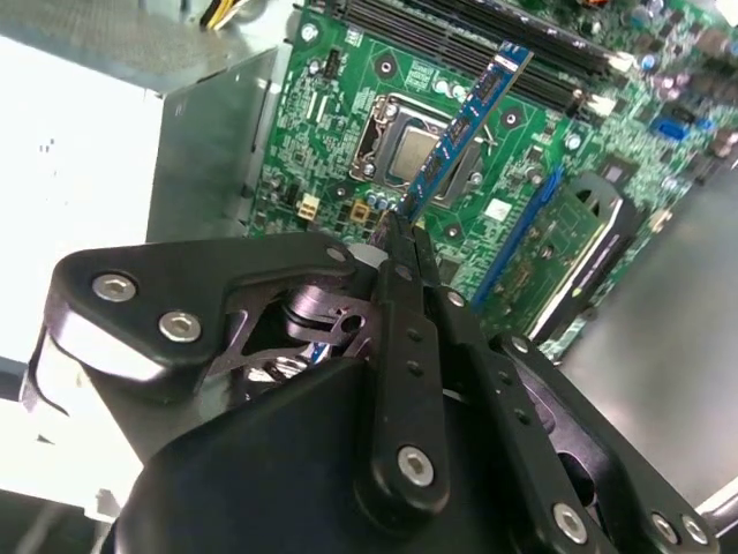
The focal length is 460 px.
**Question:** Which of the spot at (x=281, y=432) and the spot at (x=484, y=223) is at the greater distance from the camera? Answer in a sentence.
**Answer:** Seen from the camera, of the spot at (x=281, y=432) and the spot at (x=484, y=223) the further one is the spot at (x=484, y=223).

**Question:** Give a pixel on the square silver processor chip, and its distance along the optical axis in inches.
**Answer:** (x=406, y=149), 10.2 inches

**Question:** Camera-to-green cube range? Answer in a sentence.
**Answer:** I don't see a green cube.

